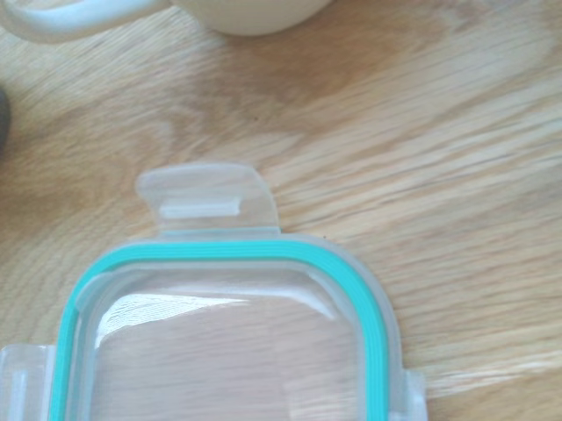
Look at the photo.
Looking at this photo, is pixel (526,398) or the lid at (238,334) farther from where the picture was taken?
the lid at (238,334)
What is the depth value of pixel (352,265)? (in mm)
167 millimetres
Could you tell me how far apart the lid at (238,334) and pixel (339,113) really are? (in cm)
8.3 centimetres
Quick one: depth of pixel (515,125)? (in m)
0.156 metres
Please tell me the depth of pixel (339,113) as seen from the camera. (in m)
0.180 metres
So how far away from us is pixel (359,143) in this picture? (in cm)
17.5 centimetres
